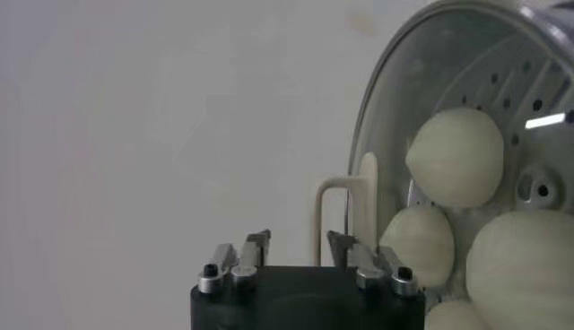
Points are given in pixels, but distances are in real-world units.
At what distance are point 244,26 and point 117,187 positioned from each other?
37.2 cm

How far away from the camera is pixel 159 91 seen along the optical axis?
0.535 metres

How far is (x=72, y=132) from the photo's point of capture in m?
0.528

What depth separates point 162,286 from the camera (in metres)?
0.510

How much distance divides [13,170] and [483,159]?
2.303ft

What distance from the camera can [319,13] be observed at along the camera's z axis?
55.2 centimetres

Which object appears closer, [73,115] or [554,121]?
[554,121]

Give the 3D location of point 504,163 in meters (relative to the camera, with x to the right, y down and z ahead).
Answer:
(0.149, -0.002, 0.202)

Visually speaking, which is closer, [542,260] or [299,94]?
[542,260]

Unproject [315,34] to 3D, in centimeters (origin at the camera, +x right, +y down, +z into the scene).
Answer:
(5.0, -24.5, 54.9)

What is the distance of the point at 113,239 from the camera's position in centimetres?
51.5

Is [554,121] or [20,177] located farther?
[20,177]

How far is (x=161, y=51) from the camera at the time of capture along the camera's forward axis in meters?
0.540

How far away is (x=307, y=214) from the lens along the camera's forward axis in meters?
0.527

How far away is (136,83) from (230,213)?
29.2 cm

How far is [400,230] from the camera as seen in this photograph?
0.252 metres

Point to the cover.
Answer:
(377, 134)

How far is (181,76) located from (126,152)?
17.0 cm
